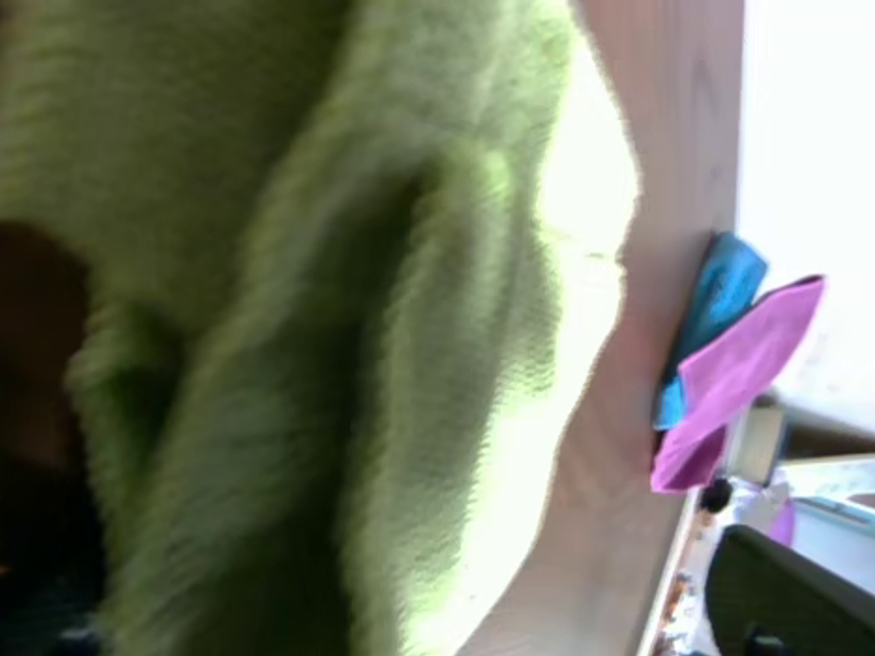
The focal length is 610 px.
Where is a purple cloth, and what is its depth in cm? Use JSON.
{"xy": [729, 373], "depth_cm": 50.5}
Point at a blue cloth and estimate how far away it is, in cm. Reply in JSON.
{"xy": [733, 272], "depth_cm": 51.5}
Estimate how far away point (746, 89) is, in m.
0.497
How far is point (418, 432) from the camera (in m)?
0.079
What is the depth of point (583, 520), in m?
0.379
